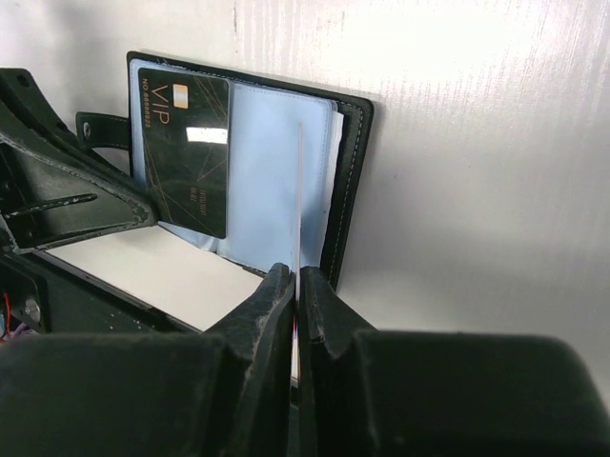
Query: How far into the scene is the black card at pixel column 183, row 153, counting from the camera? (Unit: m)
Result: 0.203 m from the camera.
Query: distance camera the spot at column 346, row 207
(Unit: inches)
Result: The spot at column 346, row 207 sits about 6.6 in away.
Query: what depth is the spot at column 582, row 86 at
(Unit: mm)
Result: Around 119 mm.
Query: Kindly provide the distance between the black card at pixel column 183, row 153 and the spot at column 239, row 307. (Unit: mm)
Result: Somewhere around 132 mm.
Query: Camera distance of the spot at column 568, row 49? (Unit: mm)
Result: 119 mm.
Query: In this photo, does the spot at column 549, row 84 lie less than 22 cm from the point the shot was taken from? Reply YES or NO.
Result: YES.
